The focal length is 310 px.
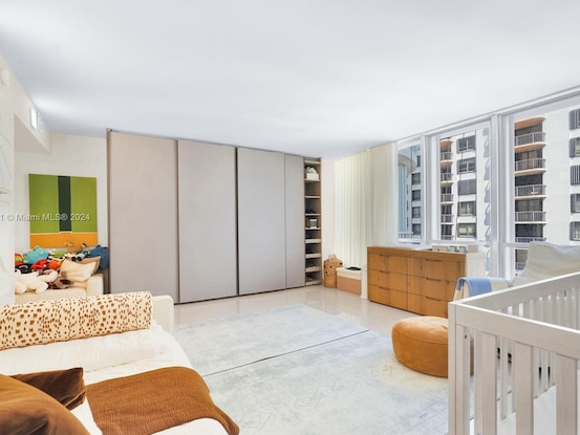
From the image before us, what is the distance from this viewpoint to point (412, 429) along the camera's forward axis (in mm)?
1737

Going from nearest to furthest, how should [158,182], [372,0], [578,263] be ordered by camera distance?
[372,0] < [578,263] < [158,182]

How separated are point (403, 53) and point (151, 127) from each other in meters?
3.10

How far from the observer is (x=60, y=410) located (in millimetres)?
684

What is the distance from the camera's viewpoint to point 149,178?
424cm

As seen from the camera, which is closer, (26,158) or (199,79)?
(199,79)

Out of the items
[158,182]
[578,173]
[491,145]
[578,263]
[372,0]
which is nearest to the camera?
[372,0]

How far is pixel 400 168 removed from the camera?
4.77m

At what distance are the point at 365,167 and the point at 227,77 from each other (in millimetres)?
3088

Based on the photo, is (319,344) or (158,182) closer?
(319,344)

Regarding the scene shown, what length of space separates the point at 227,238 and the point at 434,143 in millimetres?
3297

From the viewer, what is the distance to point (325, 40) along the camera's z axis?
82.7 inches

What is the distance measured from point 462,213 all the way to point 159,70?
3735 mm

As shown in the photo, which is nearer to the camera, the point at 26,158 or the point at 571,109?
the point at 571,109

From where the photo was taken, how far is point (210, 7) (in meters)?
1.80

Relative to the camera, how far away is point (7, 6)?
70.0 inches

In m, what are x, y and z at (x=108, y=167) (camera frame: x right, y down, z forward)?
(-2.31, -0.64, 3.99)

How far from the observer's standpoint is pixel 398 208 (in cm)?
474

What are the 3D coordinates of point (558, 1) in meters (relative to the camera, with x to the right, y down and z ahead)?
(1.51, -1.21, 1.75)

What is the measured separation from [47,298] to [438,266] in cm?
422

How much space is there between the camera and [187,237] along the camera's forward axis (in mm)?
4468

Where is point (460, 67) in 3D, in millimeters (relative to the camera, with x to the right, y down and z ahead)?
(1339, -1175, 2446)

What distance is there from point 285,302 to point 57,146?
3727 millimetres
